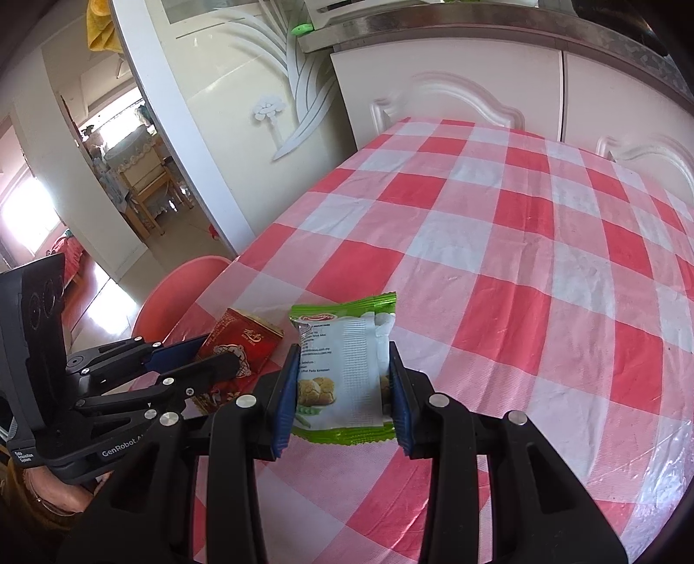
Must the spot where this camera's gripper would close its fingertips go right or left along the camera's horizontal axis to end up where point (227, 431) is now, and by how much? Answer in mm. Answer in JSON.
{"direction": "left", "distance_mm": 34}

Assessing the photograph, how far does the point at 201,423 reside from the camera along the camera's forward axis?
0.230 feet

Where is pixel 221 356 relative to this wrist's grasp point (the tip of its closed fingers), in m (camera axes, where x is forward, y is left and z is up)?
(0.016, 0.075, -0.008)

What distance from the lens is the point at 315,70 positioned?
0.439m

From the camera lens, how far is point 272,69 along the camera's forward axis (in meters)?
0.381

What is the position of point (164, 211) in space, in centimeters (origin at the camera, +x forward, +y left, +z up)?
(208.2, 173.8, 70.0)

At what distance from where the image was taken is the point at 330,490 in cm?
10.5

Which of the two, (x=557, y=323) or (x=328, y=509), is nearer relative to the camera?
(x=328, y=509)

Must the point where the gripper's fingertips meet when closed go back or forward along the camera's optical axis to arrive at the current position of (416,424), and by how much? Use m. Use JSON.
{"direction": "back", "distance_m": 0.059}

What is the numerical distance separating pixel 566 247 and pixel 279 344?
8.90 inches

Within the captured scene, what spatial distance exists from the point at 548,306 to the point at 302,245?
0.199 metres

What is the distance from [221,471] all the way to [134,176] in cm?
232.0

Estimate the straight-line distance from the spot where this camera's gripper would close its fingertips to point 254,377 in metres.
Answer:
0.070

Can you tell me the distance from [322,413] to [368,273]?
0.372ft

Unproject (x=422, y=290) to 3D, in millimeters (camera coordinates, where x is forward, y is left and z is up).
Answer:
(168, -51, -5)

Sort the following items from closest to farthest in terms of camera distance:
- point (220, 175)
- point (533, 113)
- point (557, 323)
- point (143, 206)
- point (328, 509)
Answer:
point (328, 509) → point (557, 323) → point (533, 113) → point (220, 175) → point (143, 206)

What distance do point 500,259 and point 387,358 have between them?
0.120 meters

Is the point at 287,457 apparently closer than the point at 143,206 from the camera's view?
Yes

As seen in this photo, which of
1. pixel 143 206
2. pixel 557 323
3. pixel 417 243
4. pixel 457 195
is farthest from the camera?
pixel 143 206

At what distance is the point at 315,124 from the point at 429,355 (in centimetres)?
54.5

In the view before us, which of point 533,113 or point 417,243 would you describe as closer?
point 417,243

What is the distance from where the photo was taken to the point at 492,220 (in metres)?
0.188

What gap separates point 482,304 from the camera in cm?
14.7

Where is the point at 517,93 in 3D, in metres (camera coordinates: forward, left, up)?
(0.244, -0.247, 0.270)

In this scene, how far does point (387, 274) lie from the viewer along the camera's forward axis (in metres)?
0.184

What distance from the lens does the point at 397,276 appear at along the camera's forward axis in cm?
18.1

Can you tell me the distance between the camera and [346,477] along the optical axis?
109 millimetres
